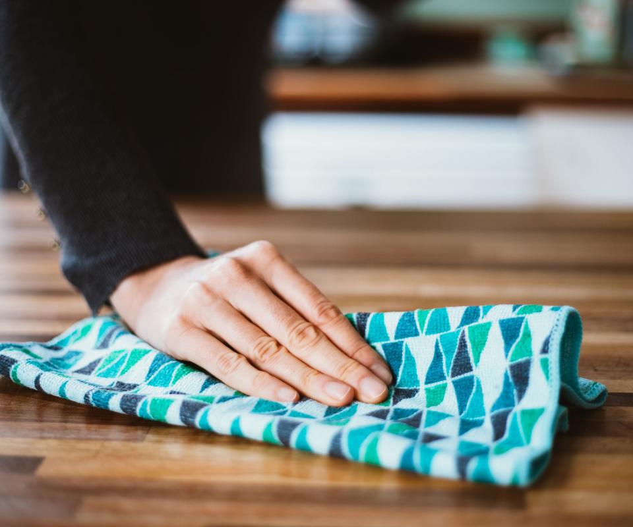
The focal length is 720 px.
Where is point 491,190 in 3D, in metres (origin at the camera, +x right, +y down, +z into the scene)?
(0.62, -0.26, 2.55)

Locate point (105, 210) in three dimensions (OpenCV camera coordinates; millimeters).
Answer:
(-179, -45, 612)

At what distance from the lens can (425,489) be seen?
353mm

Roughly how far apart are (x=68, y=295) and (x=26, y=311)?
0.18ft

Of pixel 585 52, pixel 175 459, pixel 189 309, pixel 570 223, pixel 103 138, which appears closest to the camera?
pixel 175 459

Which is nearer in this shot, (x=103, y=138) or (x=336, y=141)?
(x=103, y=138)

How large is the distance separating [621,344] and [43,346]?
1.42ft

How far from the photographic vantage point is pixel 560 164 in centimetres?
212

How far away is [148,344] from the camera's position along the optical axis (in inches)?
20.5

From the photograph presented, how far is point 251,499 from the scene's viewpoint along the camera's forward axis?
0.35 m

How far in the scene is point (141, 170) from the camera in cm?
63

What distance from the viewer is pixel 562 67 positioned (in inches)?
98.6

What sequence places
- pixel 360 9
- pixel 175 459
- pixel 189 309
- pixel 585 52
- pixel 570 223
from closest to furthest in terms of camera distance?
pixel 175 459, pixel 189 309, pixel 570 223, pixel 360 9, pixel 585 52

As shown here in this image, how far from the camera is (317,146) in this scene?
8.72 feet

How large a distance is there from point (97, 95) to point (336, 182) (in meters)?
2.03

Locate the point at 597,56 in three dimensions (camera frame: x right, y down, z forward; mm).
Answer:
(972, -719, 2504)

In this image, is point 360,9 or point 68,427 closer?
point 68,427

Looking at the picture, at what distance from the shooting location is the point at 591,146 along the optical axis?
2.07 meters

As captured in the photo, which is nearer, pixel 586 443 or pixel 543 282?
pixel 586 443

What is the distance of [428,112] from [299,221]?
1420 millimetres

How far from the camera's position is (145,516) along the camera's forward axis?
329 mm

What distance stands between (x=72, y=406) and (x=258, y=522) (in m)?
0.18

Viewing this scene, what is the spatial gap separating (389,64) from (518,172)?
29.4 inches
